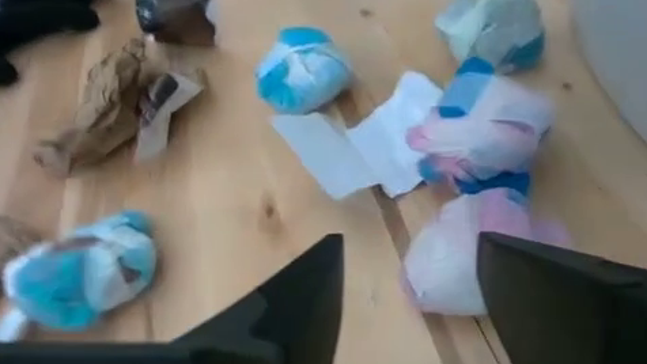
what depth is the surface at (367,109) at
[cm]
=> 23.4 centimeters.
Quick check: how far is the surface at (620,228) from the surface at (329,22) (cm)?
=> 21.0 centimeters.
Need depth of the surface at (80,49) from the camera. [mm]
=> 388 millimeters.
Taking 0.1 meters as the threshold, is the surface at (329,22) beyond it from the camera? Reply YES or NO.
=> YES.
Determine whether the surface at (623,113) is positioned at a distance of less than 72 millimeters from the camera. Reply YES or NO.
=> NO.
